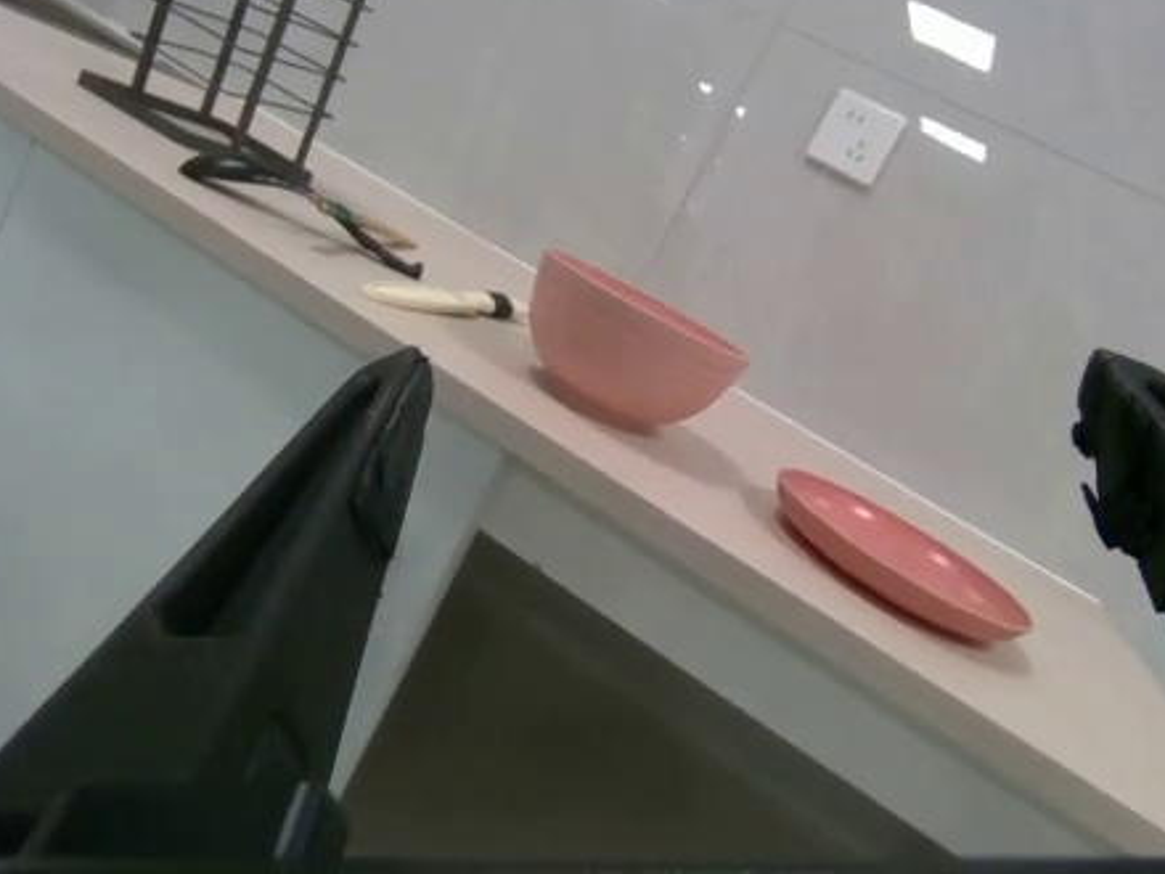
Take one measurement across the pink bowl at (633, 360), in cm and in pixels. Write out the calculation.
True size ~ 12.1 cm
Endpoints: (531, 309), (714, 400)
Apparent size = sqrt((714 - 531)**2 + (400 - 309)**2) = 204 px
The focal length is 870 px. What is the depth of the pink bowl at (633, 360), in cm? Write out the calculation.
Distance from the camera = focal length * true size / apparent size = 870 * 12.1 / 204 = 51.6 cm
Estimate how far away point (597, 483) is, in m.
0.406
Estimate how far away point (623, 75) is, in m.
1.038
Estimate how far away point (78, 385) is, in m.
0.539
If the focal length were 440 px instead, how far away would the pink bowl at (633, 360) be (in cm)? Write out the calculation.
Distance from the camera = focal length * true size / apparent size = 440 * 12.1 / 204 = 26.1 cm
